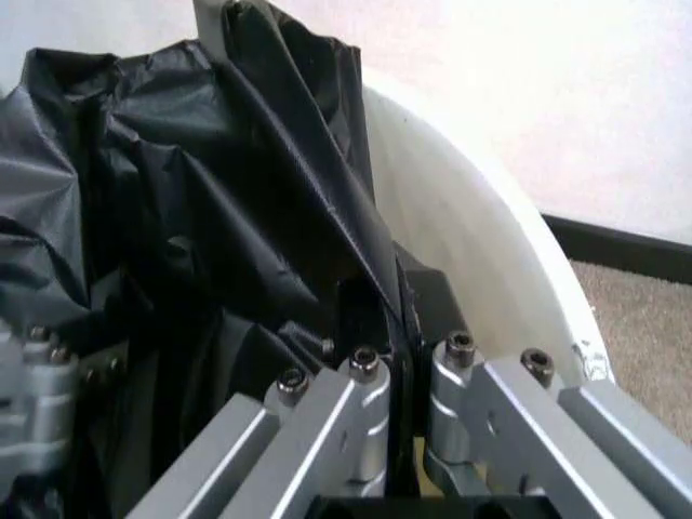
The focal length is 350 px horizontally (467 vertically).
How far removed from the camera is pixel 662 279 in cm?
49.7

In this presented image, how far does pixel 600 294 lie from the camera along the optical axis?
476 mm

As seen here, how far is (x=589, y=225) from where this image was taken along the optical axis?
46.6 cm

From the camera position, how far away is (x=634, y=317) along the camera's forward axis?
0.466m

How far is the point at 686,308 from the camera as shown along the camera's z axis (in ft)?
1.576

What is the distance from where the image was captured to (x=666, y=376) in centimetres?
43.5

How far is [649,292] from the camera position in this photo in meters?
0.485

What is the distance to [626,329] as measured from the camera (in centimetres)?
45.7

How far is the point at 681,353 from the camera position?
452mm
